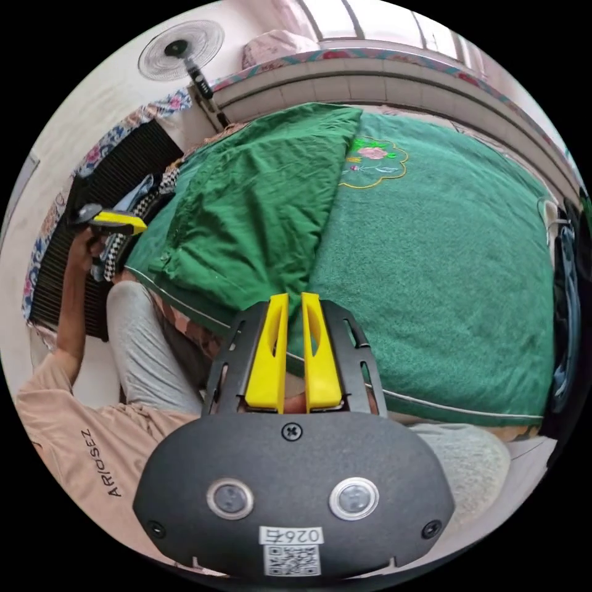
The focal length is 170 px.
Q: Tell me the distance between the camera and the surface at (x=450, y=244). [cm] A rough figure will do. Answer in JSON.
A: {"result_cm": 24}
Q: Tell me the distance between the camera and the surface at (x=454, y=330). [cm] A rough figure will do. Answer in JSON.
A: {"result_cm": 20}
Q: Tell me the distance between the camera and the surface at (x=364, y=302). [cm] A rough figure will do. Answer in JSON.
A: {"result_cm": 27}
